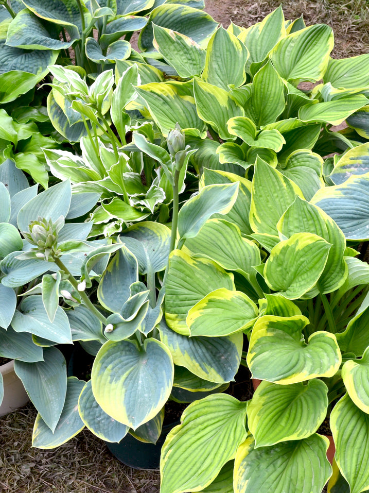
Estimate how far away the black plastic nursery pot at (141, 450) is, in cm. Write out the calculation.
Opposite edges: (106, 444), (179, 423)
Physical size ≈ 22.8 cm
Size in pixels = sqrt((179 - 106)^2 + (444 - 423)^2) = 76 px
Focal length ≈ 550 px
Distance from the camera = focal length * physical size / size in pixels = 550 * 22.8 / 76 = 165.0 cm
